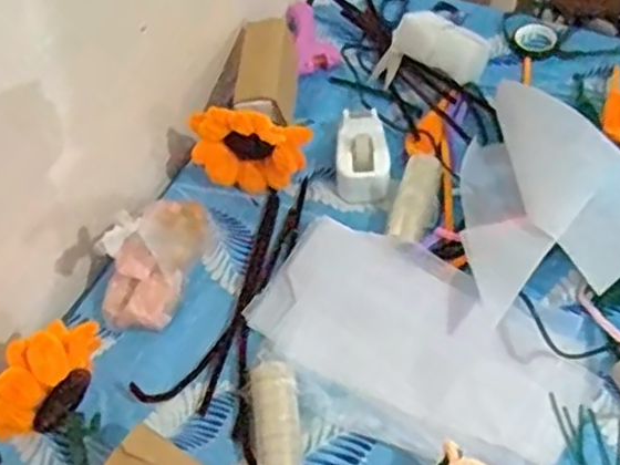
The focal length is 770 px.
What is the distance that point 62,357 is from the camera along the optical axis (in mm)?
598

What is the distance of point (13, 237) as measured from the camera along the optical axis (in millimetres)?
662

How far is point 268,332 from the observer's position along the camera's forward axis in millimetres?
692

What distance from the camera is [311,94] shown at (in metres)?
0.886

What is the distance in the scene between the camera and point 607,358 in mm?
663

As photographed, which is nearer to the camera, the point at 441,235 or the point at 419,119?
the point at 441,235

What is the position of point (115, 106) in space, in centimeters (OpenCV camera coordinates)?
(-18.5, -11.9, 72.6)

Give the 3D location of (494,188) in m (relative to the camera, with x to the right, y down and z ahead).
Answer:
(0.182, -0.043, 0.757)

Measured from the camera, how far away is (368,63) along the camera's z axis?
35.80 inches

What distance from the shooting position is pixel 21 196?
0.656 meters

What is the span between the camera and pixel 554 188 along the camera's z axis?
2.348 ft

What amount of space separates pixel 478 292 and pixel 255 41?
36.2cm

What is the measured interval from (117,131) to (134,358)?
220mm

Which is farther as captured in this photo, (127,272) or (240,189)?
(240,189)

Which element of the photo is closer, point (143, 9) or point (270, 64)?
point (143, 9)

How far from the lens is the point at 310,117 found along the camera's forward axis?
0.865 m

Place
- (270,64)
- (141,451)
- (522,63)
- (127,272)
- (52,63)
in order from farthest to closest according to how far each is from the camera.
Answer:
1. (522,63)
2. (270,64)
3. (127,272)
4. (52,63)
5. (141,451)

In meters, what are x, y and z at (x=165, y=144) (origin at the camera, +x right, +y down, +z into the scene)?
(-0.154, -0.094, 0.815)

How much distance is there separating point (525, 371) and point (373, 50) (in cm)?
44.3

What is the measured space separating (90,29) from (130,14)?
5.4 cm

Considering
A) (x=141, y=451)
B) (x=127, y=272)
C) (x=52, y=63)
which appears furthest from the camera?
(x=127, y=272)

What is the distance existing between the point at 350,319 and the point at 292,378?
8.8 centimetres

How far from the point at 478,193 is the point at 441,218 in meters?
0.045
